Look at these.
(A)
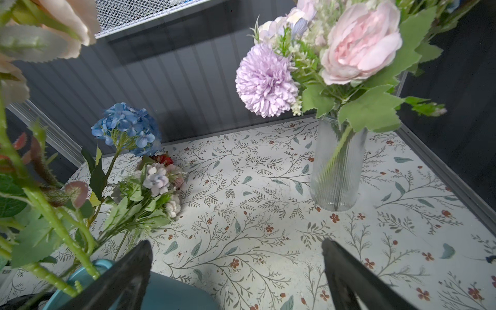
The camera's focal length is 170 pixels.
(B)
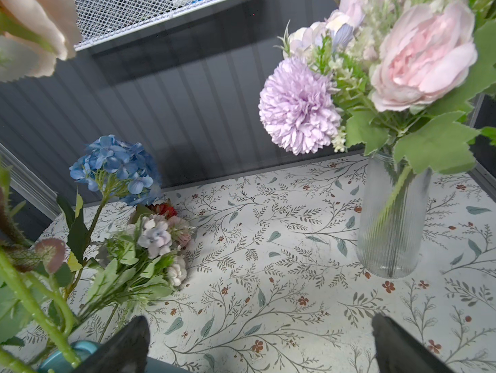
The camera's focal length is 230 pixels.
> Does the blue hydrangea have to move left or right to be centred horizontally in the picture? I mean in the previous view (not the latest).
Right
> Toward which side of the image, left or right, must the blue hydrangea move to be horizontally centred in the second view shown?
Right
